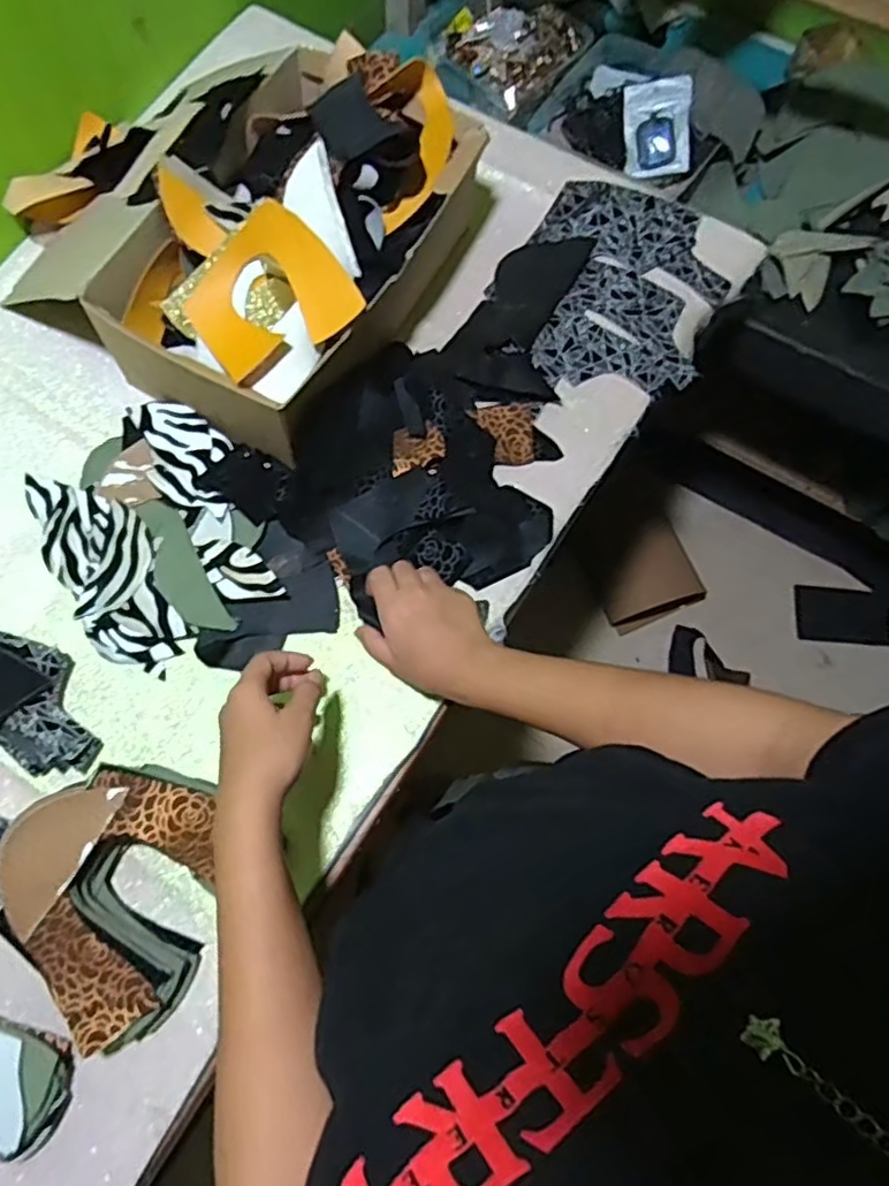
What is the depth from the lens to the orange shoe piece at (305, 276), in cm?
57.1
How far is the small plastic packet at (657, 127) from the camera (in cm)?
80.5
